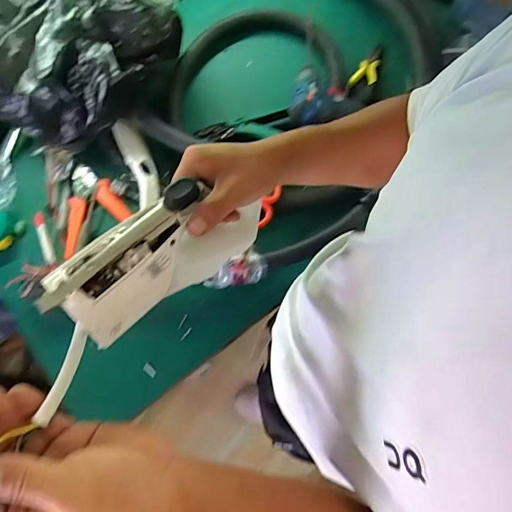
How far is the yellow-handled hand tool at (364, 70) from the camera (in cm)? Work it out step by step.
Opposite edges: (379, 46), (350, 88)
Physical size across the view ≈ 9.8 cm
Size in the image = sqrt((379 - 350)^2 + (88 - 46)^2) = 51 px
Focal length ≈ 400 px
Distance from the camera = focal length * physical size / size in the image = 400 * 9.8 / 51 = 76.9 cm
